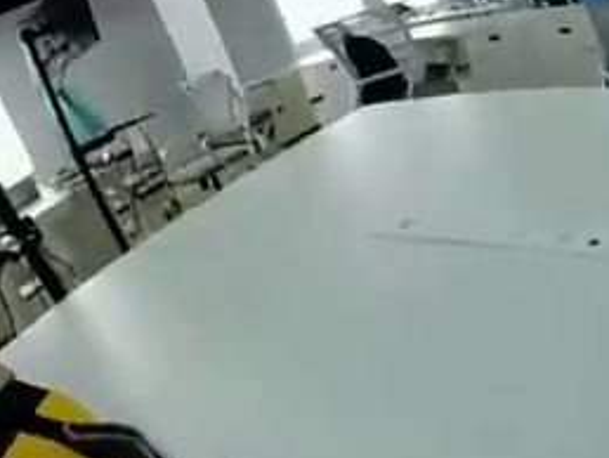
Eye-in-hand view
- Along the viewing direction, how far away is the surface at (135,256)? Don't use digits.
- seventy-six centimetres
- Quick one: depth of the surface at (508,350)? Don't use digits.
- twenty-nine centimetres
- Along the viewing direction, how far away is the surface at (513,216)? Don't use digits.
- forty-six centimetres
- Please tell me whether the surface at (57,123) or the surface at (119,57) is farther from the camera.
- the surface at (119,57)
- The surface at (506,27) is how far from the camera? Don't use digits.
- two hundred forty centimetres
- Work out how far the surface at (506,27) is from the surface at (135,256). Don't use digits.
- two hundred forty-two centimetres
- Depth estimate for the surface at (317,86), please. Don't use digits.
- four hundred centimetres
